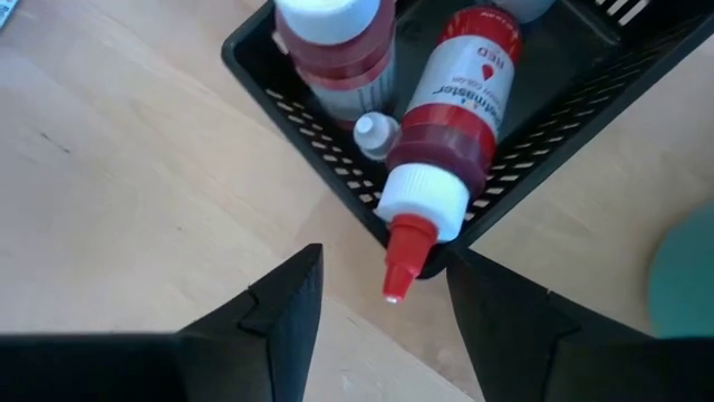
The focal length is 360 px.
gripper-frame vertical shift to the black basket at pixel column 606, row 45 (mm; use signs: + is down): -64
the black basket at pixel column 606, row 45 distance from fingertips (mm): 151
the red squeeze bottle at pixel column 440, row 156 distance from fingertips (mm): 36
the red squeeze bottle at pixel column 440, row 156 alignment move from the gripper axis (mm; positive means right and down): 16, -28
